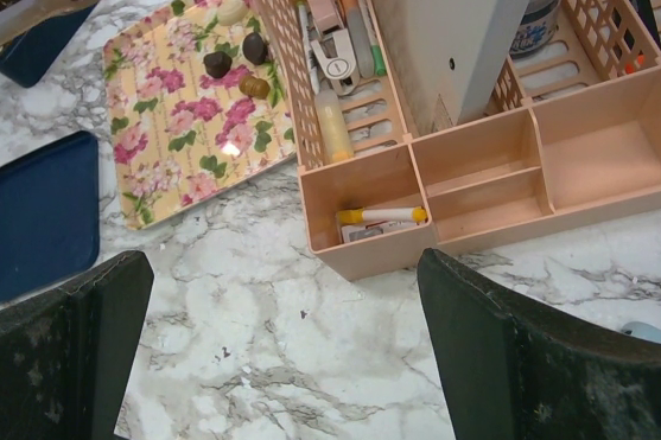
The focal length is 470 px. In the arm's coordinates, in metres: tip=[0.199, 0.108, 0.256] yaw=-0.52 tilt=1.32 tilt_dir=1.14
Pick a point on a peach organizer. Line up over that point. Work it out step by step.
Peach organizer: pixel (574, 150)
Where the gripper would land: (406, 350)
Gap right in the image ≈ 0.144 m
Gap up in the image ≈ 0.132 m
Image right, in the arm's axes = (cos(yaw), sin(yaw)) = (cos(-0.52), sin(-0.52)) = (0.868, -0.497)
Image up, in the arm's axes = (-sin(yaw), cos(yaw)) = (0.497, 0.868)
Move = gap right * image right + gap up * image up = 0.144 * (0.868, -0.497) + 0.132 * (0.497, 0.868) = (0.191, 0.043) m
New position = tip + move = (0.199, 0.108) + (0.191, 0.043) = (0.390, 0.151) m
Length of the move = sqrt(0.191^2 + 0.043^2) = 0.196 m
Lined up before moving (within 0.02 m)? 0.196 >= 0.02, so no
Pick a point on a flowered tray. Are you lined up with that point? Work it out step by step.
Flowered tray: pixel (192, 138)
Where the gripper would land: (406, 350)
Gap right in the image ≈ -0.206 m
Gap up in the image ≈ 0.233 m
Image right, in the arm's axes = (cos(yaw), sin(yaw)) = (cos(-0.52), sin(-0.52)) = (0.868, -0.497)
Image up, in the arm's axes = (-sin(yaw), cos(yaw)) = (0.497, 0.868)
Move = gap right * image right + gap up * image up = -0.206 * (0.868, -0.497) + 0.233 * (0.497, 0.868) = (-0.063, 0.305) m
New position = tip + move = (0.199, 0.108) + (-0.063, 0.305) = (0.136, 0.413) m
Length of the move = sqrt((-0.063)^2 + 0.305^2) = 0.311 m
Lined up (within 0.02 m)? 0.311 >= 0.02, so no
